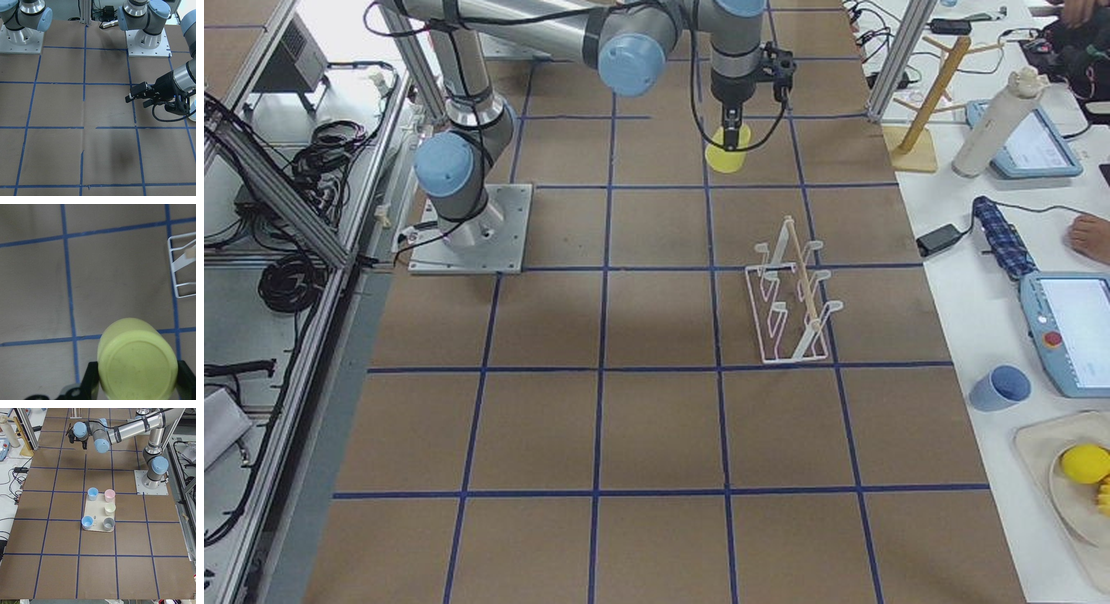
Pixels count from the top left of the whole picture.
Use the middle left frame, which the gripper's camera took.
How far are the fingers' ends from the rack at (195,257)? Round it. Roughly 17 centimetres.
